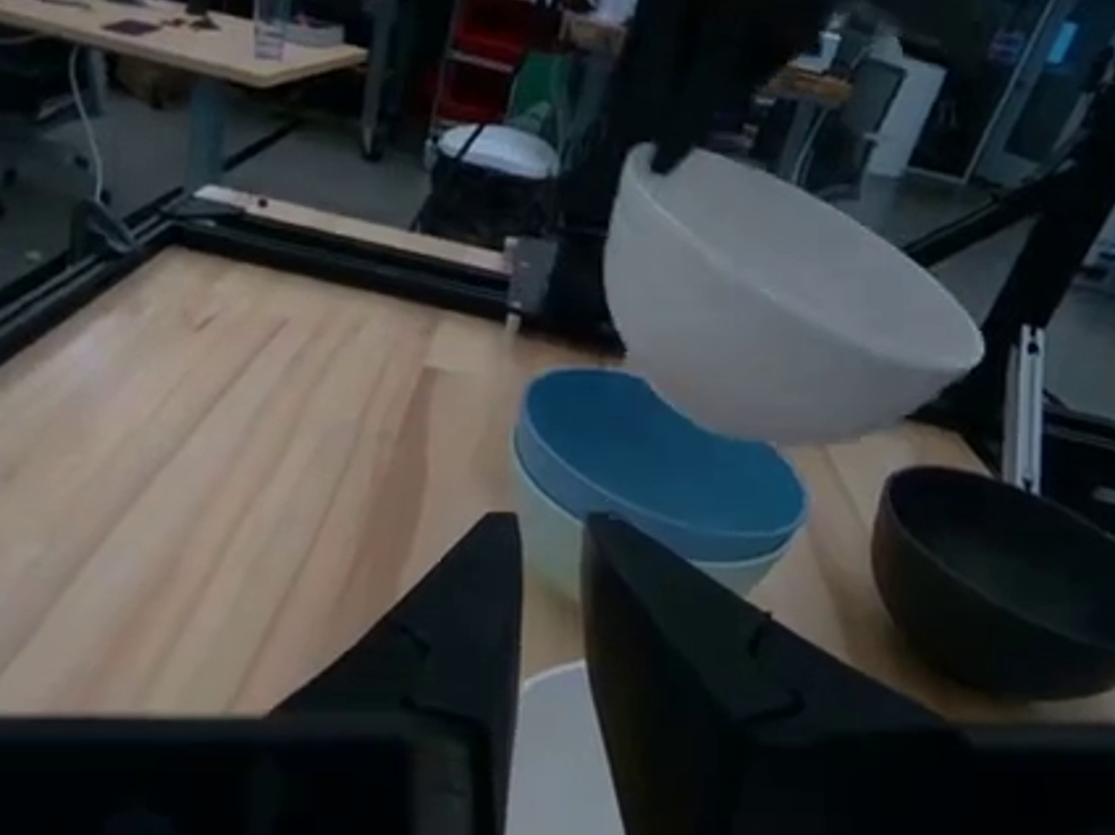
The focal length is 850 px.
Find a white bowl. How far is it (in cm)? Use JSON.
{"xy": [793, 329], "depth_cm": 27.7}
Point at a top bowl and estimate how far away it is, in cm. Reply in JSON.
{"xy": [620, 458], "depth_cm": 47.0}
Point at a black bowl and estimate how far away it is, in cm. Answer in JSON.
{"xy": [1055, 639], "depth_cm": 39.0}
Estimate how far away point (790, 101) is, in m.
2.597
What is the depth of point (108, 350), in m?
0.574
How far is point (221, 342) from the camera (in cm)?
62.3
